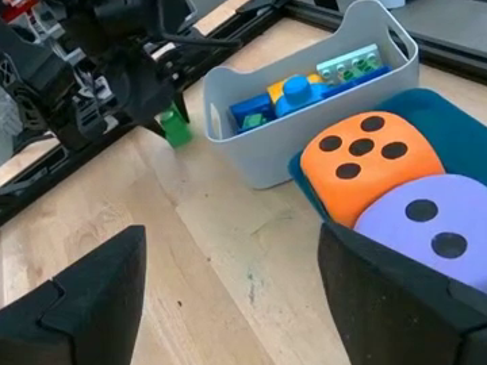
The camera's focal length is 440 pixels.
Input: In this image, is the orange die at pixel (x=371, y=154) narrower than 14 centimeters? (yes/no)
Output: yes
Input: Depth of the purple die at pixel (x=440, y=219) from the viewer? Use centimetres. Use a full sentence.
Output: From the viewpoint of this photo, the purple die at pixel (x=440, y=219) is 24.5 centimeters away.
